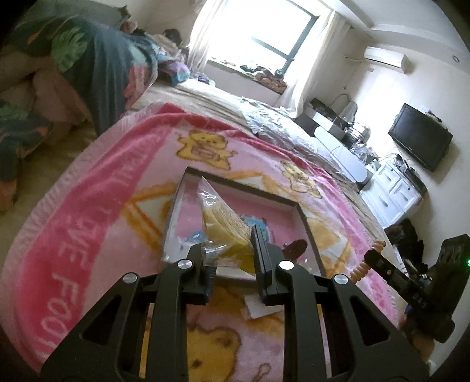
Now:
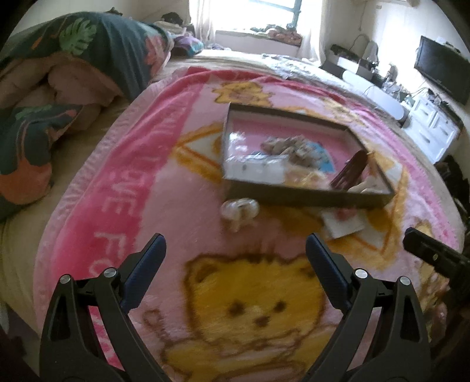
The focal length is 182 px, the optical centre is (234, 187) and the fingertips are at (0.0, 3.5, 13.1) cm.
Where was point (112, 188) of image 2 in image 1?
[67, 233]
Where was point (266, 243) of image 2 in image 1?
[191, 314]
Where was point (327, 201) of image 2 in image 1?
[252, 286]
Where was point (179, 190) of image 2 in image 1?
[124, 253]
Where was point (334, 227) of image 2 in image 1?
[253, 309]
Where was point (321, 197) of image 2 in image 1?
[246, 283]
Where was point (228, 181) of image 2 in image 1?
[164, 262]
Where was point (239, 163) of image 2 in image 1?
[178, 243]
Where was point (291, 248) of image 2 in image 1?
[212, 321]
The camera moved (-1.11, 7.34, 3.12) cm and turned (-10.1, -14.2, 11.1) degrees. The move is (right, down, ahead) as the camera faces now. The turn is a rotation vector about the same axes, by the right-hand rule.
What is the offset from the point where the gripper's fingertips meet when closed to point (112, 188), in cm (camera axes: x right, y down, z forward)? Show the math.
In image 1: (67, 233)
Lens distortion: too large to triangulate
Depth: about 21.7 cm
Right of the camera: about -17.5 cm
Down from the camera: about 0.2 cm
From the fingertips = (right, down, depth) - fingertips = (-17.5, 0.2, 21.7) - (0.0, 3.5, 13.1) = (-17.5, -3.3, 8.6) cm
Between the fingers? no
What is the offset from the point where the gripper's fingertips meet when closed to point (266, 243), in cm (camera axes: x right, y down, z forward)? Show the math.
In image 1: (191, 314)
Lens distortion: too large to triangulate
Depth: about 19.0 cm
Right of the camera: about 3.5 cm
Down from the camera: about 6.1 cm
From the fingertips = (right, down, depth) - fingertips = (3.5, 6.1, 19.0) - (0.0, 3.5, 13.1) = (3.5, 2.6, 5.9) cm
Between the fingers? no
